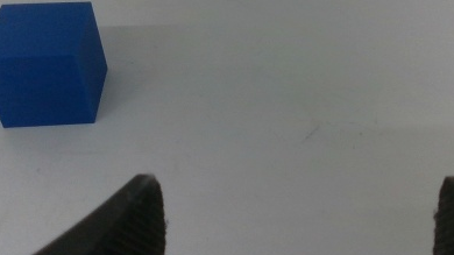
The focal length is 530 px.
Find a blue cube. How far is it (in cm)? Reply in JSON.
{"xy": [40, 63], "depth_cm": 27.4}
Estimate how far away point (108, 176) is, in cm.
27.7
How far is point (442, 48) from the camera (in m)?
0.367
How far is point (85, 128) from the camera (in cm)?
30.2
